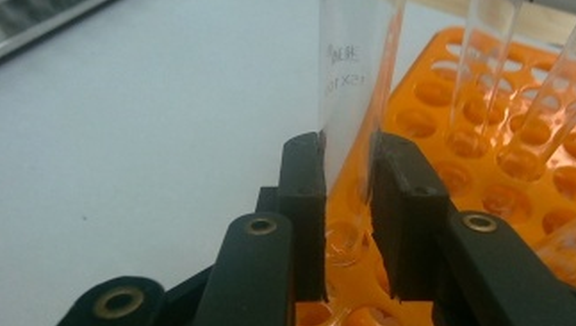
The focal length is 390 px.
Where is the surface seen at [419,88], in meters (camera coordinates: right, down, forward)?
(0.064, -0.036, 0.183)

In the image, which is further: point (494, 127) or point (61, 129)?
point (61, 129)

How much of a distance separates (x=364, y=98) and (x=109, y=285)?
56mm

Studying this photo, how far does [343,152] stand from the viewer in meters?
0.084

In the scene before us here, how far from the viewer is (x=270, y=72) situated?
10.65 inches

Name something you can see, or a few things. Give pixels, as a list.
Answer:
- glass tube [355, 65]

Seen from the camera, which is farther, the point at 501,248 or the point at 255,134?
the point at 255,134

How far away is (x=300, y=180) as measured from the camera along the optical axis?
83 millimetres

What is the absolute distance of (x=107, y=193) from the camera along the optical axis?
8.31 inches

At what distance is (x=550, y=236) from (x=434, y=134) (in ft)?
0.191

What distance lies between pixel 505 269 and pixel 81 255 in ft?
0.612

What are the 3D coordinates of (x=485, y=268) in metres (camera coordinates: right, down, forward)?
(0.031, 0.017, 0.058)

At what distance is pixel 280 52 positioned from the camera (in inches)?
11.22

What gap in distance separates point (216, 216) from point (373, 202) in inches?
4.73

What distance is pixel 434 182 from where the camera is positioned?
78 millimetres

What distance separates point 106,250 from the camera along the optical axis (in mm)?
189

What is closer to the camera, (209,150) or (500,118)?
(500,118)

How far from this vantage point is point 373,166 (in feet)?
0.292
